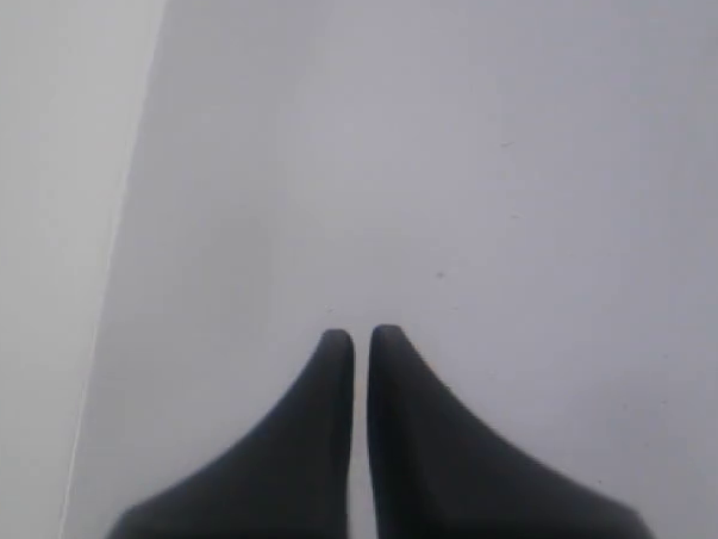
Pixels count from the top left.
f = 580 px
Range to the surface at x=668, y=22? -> 21.7 in, roughly.
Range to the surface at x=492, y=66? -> 22.2 in, roughly.
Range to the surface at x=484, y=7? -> 22.1 in, roughly.
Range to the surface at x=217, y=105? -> 23.0 in, roughly.
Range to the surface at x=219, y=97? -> 22.9 in, roughly.
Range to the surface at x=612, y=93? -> 22.0 in, roughly.
